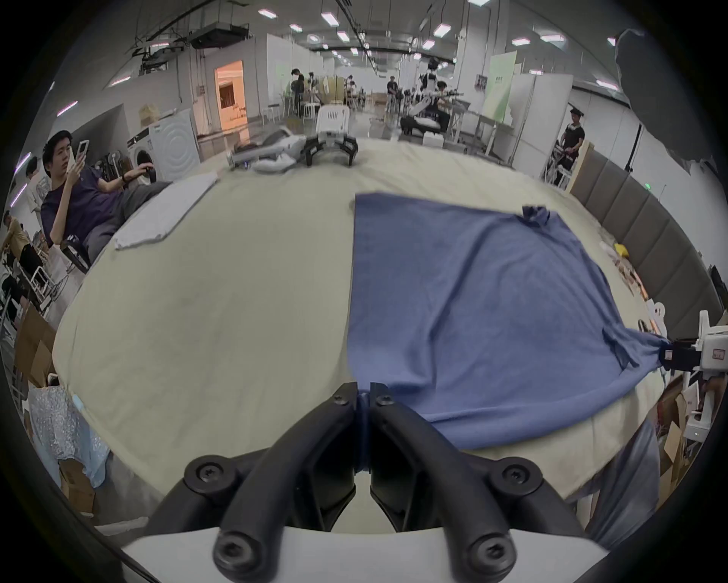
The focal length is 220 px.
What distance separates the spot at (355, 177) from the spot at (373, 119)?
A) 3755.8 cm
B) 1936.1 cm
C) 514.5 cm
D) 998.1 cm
C)
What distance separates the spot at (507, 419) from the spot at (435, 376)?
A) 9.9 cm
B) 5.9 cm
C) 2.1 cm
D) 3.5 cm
A)
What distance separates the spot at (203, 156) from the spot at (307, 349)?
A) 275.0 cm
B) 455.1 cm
B)
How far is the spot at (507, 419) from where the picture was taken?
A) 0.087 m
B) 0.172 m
B)
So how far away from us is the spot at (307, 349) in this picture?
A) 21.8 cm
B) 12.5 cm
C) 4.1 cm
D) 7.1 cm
A)
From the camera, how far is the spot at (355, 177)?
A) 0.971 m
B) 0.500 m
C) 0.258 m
B)
